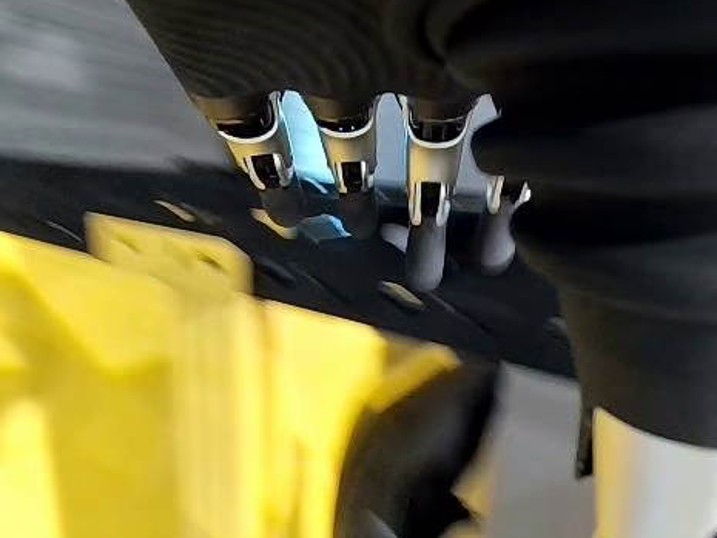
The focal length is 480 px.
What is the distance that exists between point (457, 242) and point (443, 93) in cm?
8.8

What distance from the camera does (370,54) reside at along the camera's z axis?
0.077m

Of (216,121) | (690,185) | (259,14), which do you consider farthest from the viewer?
(216,121)

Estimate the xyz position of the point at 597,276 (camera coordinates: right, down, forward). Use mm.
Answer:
(29, 1, 58)

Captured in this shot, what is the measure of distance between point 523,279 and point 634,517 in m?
0.097

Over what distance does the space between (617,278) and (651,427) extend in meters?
0.024

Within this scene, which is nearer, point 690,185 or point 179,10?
point 690,185

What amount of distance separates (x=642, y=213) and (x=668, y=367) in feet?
0.068

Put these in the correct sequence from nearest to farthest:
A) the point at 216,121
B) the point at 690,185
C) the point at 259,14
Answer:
the point at 690,185
the point at 259,14
the point at 216,121

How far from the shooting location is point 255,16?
0.073 meters

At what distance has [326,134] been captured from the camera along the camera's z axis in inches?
5.66

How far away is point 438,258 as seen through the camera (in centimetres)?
16.6

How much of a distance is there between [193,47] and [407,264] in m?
0.104

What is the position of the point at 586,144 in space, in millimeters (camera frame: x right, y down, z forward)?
(24, -13, 52)

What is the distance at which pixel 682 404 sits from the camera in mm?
59

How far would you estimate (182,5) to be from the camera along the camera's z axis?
74 mm

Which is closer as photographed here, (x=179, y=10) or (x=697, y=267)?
(x=697, y=267)

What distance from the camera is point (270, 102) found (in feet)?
0.386

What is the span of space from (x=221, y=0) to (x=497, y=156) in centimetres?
4.3

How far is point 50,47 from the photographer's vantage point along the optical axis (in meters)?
0.666

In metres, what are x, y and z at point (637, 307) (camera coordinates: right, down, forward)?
(0.034, 0.005, 0.057)

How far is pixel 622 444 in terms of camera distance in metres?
0.068
